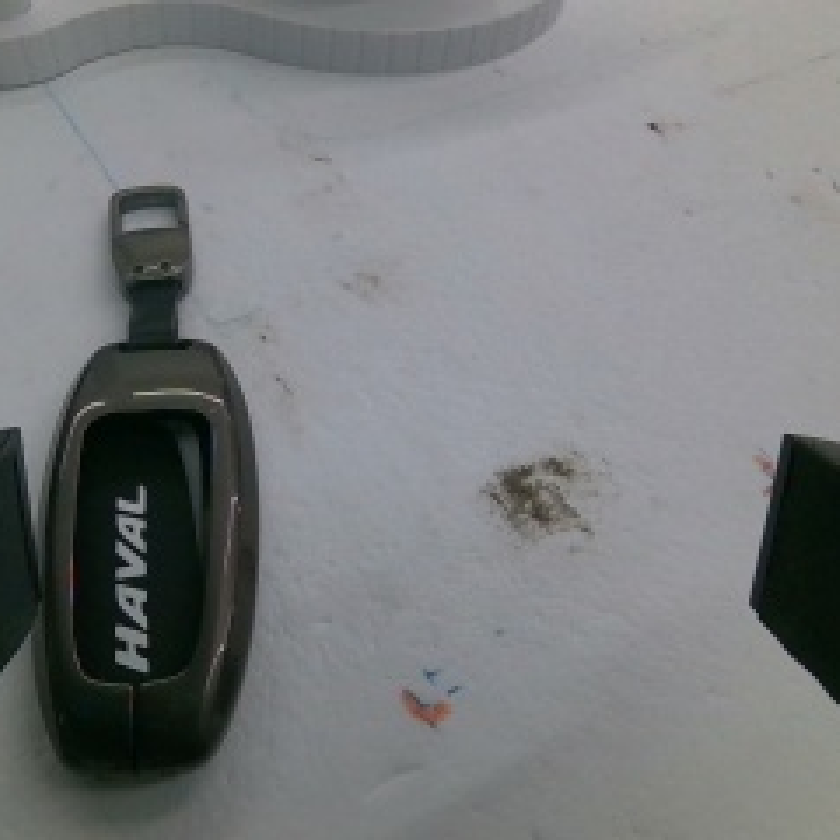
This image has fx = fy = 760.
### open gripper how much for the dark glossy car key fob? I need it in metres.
Roughly 0.039 m.

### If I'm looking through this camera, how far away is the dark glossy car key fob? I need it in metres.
The depth is 0.151 m.

